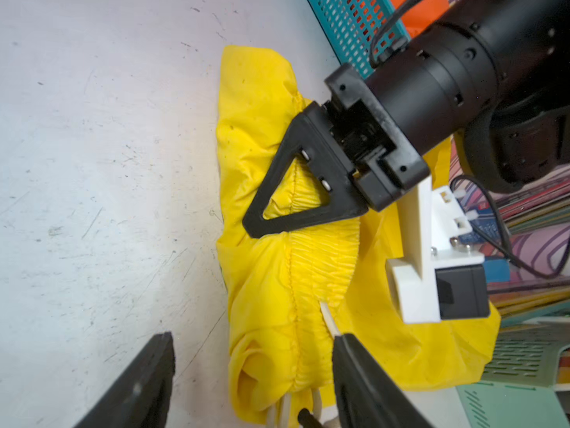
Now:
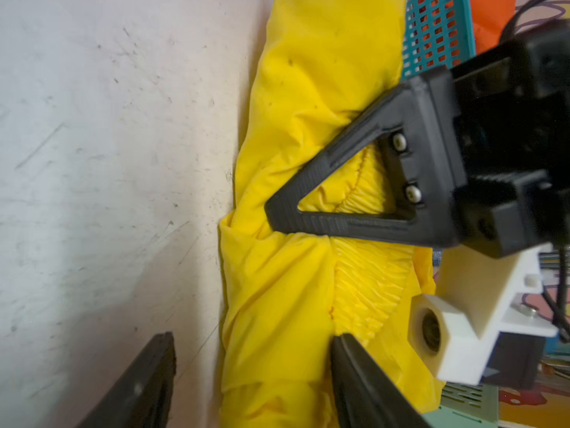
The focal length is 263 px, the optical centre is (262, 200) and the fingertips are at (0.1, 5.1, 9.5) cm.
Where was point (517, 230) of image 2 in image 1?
[379, 188]
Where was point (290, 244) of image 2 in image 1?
[255, 244]
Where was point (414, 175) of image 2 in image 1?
[320, 173]
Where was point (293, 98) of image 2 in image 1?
[236, 149]
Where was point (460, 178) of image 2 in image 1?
[348, 166]
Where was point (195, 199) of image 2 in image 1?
[189, 233]
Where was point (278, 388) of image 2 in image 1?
[251, 334]
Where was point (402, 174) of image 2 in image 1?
[315, 175]
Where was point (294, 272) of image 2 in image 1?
[258, 262]
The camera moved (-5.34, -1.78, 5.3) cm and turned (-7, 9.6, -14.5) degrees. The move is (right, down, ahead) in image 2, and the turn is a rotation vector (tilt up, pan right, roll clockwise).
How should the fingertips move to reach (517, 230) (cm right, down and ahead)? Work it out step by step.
In image 1: (379, 188)
Lens distortion: small
Corrected for the turn = (379, 188) rotated by (7, -9.6, 14.5) degrees = (334, 180)
Shift in x = 334 - 517 = -183 px
Pixels from centre = 334 - 262 = 72 px
Depth = (focal length * move right - pixels from centre * move ahead) / shift = (263 * (-5.34) - 72 * 5.3) / (-183) = (-1404.42 - 381.6) / (-183) = -1786.02 / (-183) = 9.8 cm
Right of the camera = (x - centre x) * depth / focal length = (517 - 262) * 9.8 / 263 = 9.5 cm
Down from the camera = (y - centre y) * depth / focal length = (230 - 200) * 9.8 / 263 = 1.1 cm
Offset = (right, down, depth) - fingertips = (9.5, 1.1, 9.8) - (0.1, 5.1, 9.5) = (9.4, -4.0, 0.3) cm
Is that point where the fingertips would close? no
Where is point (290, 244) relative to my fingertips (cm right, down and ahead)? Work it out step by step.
In image 1: (255, 244)
Lens distortion: small
Corrected for the turn = (255, 244) rotated by (7, -9.6, 14.5) degrees = (204, 204)
Shift in x = 204 - 290 = -86 px
Pixels from centre = 204 - 262 = -58 px
Depth = (focal length * move right - pixels from centre * move ahead) / shift = (263 * (-5.34) - (-58) * 5.3) / (-86) = (-1404.42 - (-307.4)) / (-86) = -1097.02 / (-86) = 12.8 cm
Right of the camera = (x - centre x) * depth / focal length = (290 - 262) * 12.8 / 263 = 1.4 cm
Down from the camera = (y - centre y) * depth / focal length = (244 - 200) * 12.8 / 263 = 2.1 cm
Offset = (right, down, depth) - fingertips = (1.4, 2.1, 12.8) - (0.1, 5.1, 9.5) = (1.3, -3.0, 3.3) cm
Is that point where the fingertips would close? no
